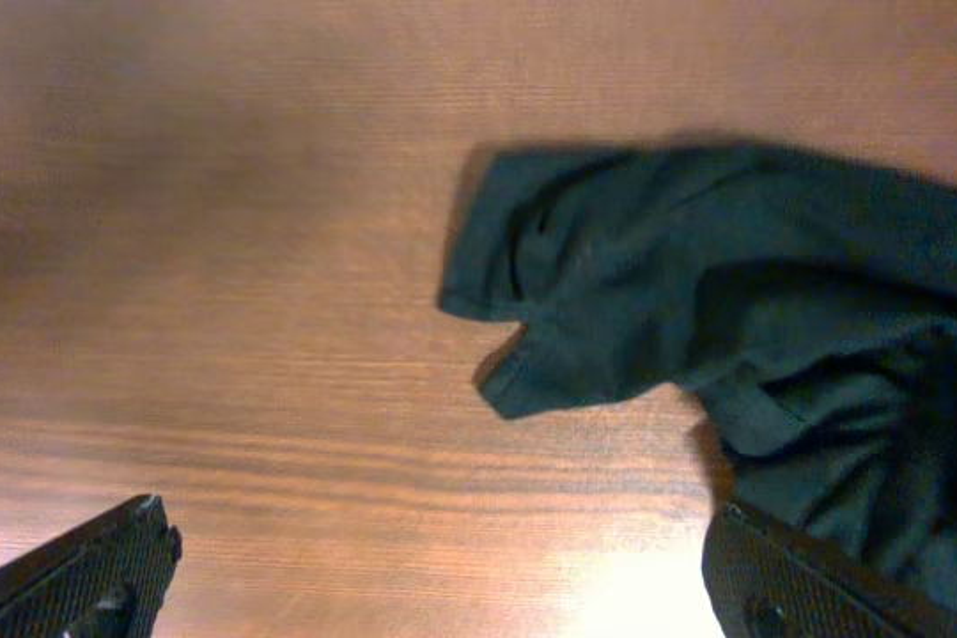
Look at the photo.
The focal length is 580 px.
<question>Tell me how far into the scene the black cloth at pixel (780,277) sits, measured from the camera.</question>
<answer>25.1 cm.</answer>
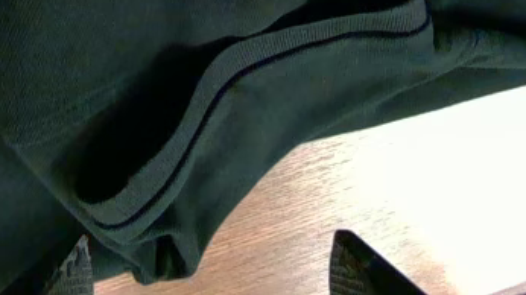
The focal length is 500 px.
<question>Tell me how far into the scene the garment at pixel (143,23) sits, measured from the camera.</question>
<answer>15.3 cm.</answer>
